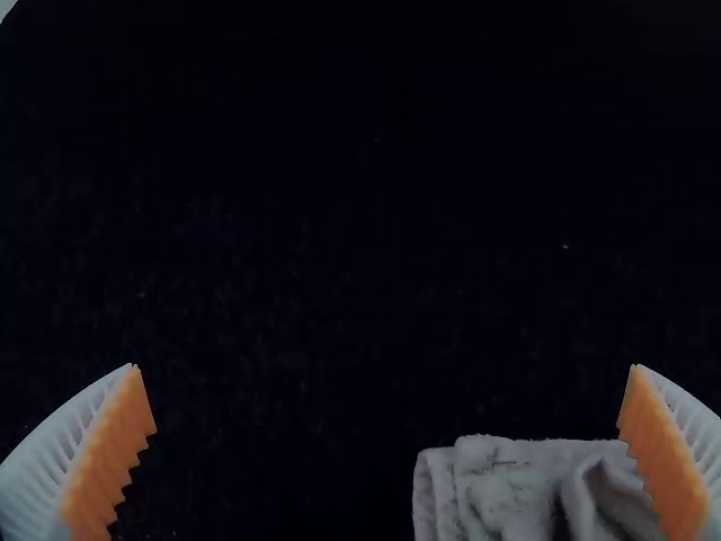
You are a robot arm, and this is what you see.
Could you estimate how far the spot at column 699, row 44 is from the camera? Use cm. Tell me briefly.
Looks like 38.9 centimeters.
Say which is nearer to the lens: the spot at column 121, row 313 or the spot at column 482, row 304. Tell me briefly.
The spot at column 121, row 313 is the nearer one.
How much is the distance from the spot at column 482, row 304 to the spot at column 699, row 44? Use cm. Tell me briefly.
About 31.7 centimeters.
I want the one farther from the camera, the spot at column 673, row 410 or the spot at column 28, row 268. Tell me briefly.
The spot at column 28, row 268, by depth.
